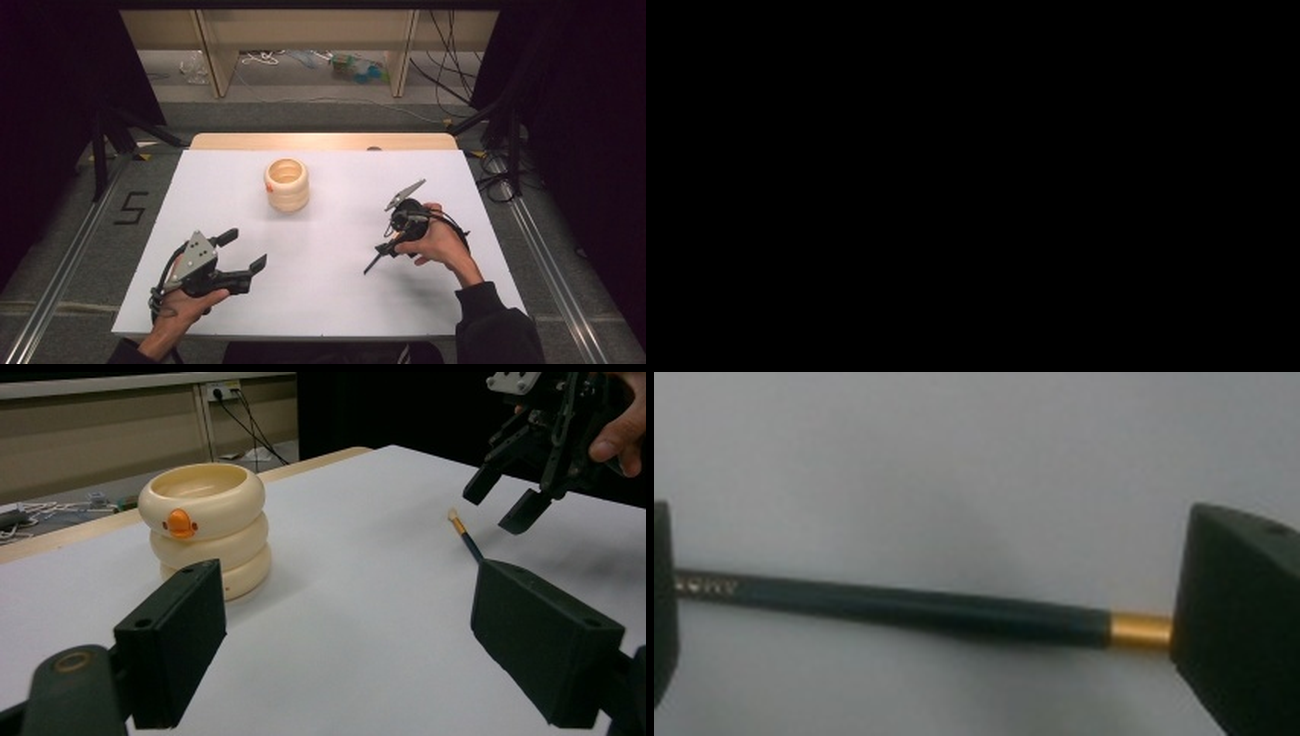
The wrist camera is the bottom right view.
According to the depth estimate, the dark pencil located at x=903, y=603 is 151 mm from the camera.
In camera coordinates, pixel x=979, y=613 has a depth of 151 mm.
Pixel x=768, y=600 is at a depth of 150 mm.
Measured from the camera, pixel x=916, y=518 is 157 mm away.
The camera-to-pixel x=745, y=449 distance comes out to 155 mm.
